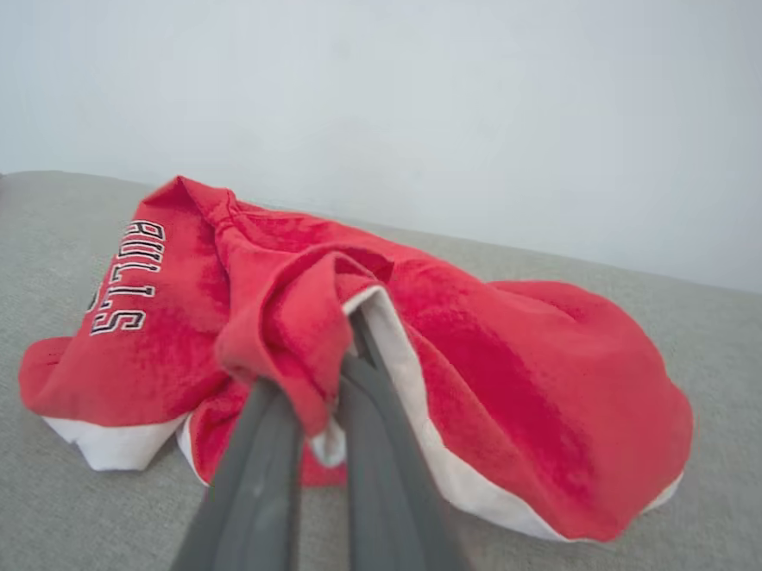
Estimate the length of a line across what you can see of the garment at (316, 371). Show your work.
Actual size ≈ 26.2 cm
Endpoints: (88, 309), (682, 472)
Size in the image = √((682 - 88)² + (472 - 309)²) = 616 px
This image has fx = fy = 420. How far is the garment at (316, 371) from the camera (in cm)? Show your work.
Distance = focal length × actual size / size in the image = 420 × 26.2 / 616 = 17.9 cm
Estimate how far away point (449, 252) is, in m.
0.352
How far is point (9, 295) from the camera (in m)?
0.293
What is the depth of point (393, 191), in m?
0.555
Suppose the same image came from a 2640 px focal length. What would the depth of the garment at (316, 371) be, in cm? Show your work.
Distance = focal length × actual size / size in the image = 2640 × 26.2 / 616 = 112.3 cm
